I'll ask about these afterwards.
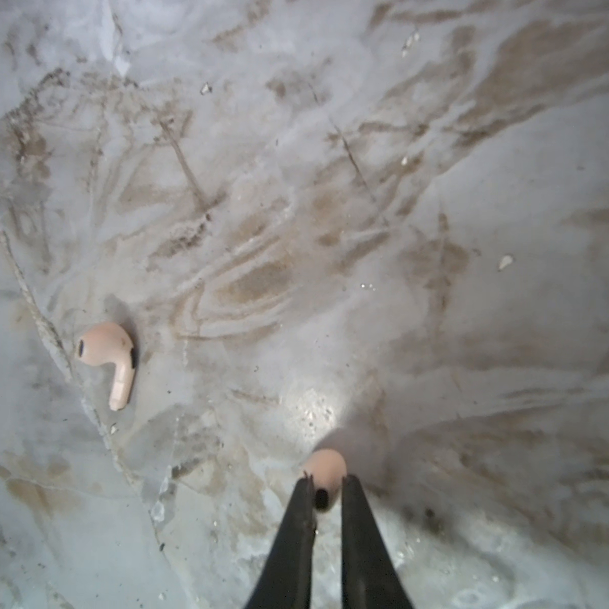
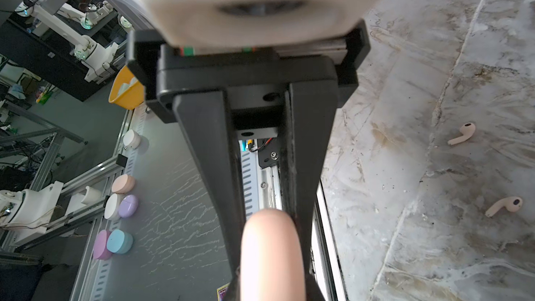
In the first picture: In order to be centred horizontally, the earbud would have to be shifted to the right.
